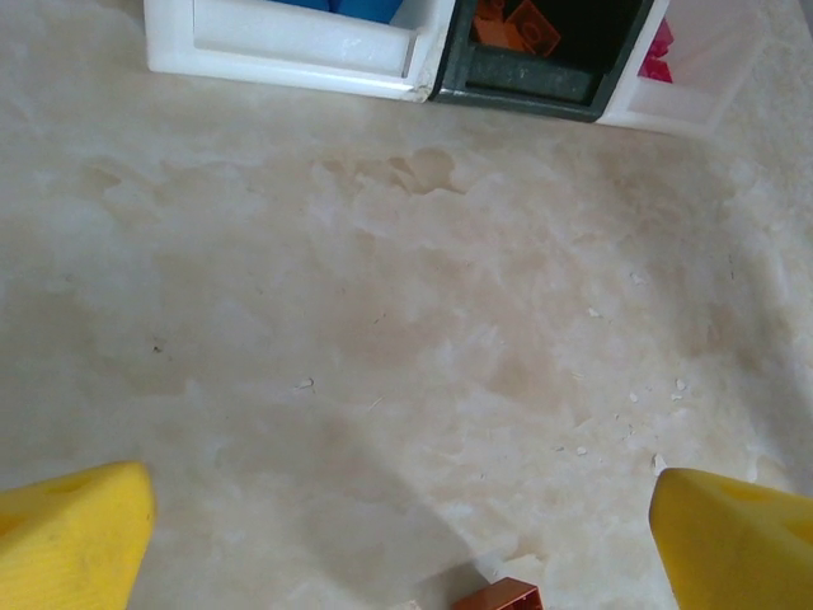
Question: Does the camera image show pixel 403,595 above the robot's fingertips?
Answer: No

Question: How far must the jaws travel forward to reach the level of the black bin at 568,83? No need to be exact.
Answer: 23 centimeters

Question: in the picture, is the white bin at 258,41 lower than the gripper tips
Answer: No

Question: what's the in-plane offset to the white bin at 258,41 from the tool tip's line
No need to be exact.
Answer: Left by 6 centimeters, up by 8 centimeters

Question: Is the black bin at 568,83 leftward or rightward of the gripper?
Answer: Right

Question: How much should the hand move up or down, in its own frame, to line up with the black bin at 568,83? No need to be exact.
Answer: Up by 6 centimeters

